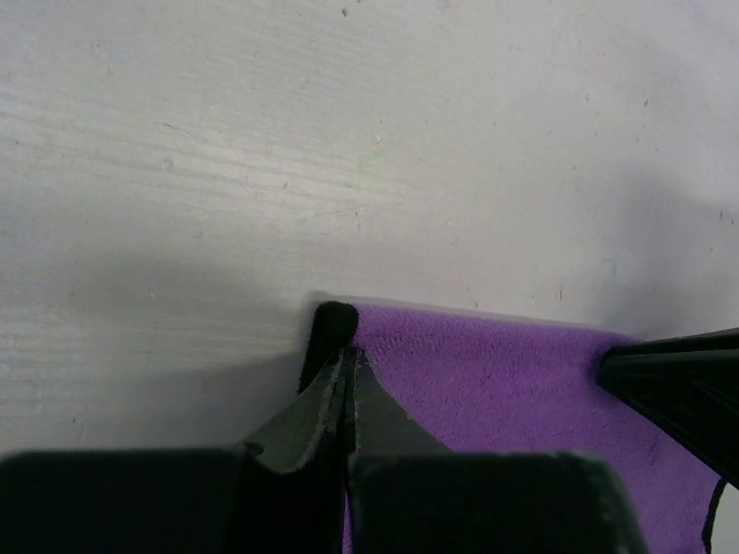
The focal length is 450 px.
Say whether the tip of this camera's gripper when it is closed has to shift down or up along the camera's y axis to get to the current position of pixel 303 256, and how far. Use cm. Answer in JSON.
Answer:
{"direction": "up", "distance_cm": 3.2}

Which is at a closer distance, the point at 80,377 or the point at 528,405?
the point at 80,377

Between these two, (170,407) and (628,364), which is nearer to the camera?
(170,407)

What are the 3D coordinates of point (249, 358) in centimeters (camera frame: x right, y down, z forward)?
(-3.9, 2.4, 13.8)

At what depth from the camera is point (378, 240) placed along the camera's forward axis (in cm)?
15.4

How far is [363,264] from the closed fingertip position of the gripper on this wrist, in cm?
3.0

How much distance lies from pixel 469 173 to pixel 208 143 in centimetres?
9.4

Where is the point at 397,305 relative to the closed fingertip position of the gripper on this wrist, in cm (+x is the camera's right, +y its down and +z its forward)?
(1.6, -1.6, 1.3)

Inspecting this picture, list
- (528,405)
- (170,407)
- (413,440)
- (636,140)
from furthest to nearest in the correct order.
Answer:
(636,140) → (528,405) → (170,407) → (413,440)

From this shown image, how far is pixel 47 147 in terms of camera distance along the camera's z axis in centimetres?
10.7

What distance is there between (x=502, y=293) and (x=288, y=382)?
3.73 inches

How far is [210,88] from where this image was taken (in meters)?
0.12

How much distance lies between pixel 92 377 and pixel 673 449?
0.30 m

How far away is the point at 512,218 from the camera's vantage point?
0.18m

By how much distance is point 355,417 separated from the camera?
3.49 inches

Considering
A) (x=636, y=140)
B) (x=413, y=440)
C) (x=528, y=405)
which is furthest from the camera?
(x=636, y=140)

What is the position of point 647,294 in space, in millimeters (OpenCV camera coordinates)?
(144, 8, 238)

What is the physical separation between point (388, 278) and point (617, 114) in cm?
14.2

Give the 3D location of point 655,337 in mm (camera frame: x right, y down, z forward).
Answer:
(154, 31, 247)

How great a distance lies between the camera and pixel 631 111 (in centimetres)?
21.3

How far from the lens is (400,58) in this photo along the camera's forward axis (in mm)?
151

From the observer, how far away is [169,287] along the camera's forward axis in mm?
124

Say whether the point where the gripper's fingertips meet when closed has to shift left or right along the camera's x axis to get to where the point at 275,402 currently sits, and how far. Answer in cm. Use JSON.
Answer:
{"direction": "left", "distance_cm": 2.4}

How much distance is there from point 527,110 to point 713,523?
1.027 feet

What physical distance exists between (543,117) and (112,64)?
0.15m

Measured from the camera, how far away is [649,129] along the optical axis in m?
0.22
